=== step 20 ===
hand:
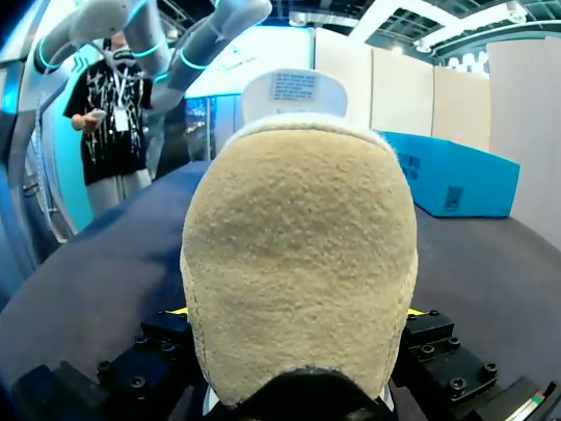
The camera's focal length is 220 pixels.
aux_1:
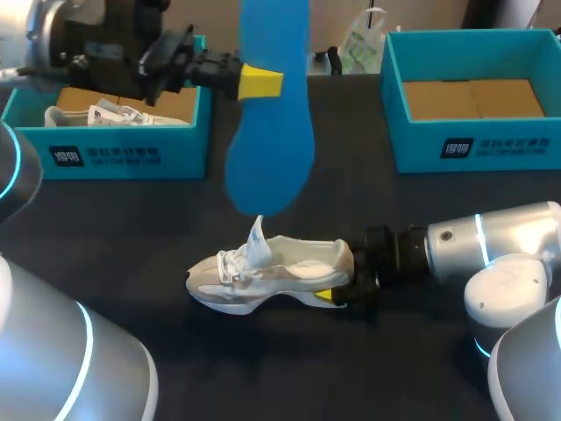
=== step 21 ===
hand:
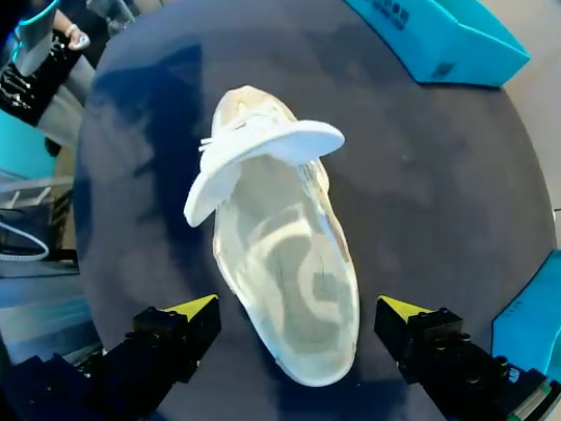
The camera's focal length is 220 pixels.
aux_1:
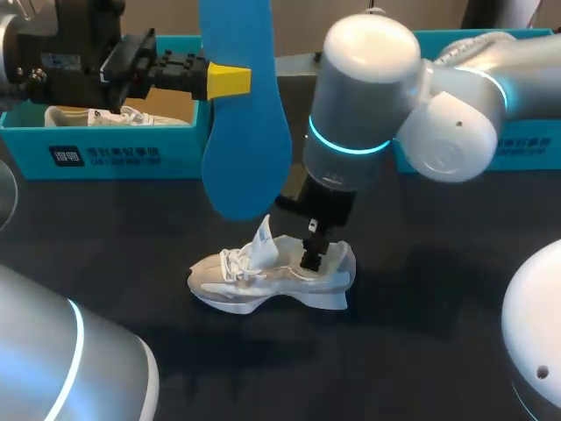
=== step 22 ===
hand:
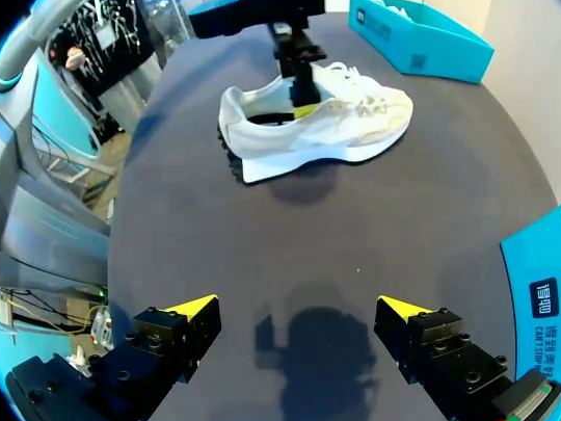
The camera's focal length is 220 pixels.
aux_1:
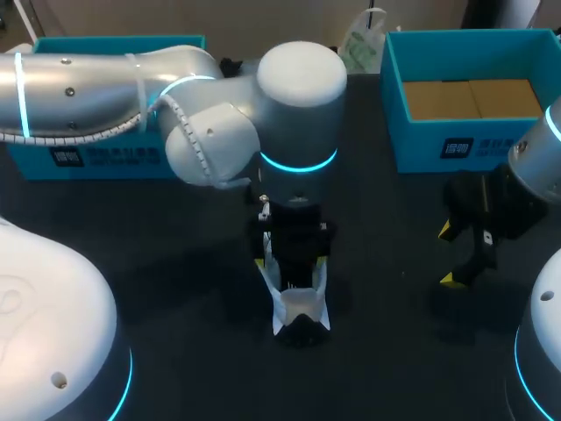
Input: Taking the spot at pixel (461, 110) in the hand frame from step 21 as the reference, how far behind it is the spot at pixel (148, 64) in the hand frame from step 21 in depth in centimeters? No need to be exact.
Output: 7 centimetres.
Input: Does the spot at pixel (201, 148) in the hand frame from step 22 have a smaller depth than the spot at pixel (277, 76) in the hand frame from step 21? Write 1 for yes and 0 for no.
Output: 0
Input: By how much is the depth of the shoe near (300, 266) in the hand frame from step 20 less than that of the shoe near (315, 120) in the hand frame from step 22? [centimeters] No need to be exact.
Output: 18 centimetres.
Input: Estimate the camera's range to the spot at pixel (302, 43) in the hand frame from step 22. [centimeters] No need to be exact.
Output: 14 centimetres.
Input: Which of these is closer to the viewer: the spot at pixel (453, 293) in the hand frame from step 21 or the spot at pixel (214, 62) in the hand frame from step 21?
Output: The spot at pixel (453, 293) in the hand frame from step 21.
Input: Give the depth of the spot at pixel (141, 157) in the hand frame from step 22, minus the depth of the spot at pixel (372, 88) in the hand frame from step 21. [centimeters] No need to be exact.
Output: 12 centimetres.
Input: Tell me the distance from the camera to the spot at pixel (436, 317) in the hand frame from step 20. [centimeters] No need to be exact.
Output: 6 centimetres.
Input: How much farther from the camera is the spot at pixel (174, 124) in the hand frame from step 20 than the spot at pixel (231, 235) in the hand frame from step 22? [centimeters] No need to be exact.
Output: 168 centimetres.
